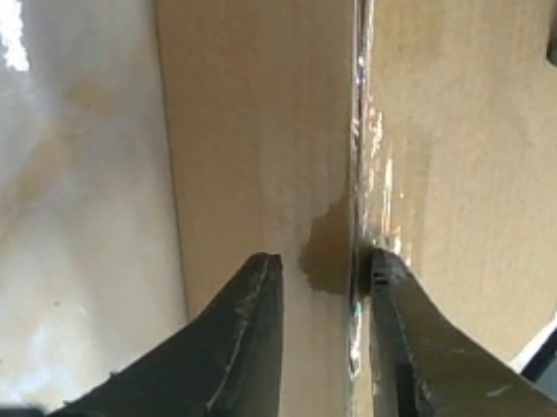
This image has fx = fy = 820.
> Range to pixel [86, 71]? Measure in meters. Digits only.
0.150
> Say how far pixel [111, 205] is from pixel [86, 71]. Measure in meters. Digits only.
0.030
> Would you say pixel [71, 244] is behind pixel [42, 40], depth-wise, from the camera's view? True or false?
True
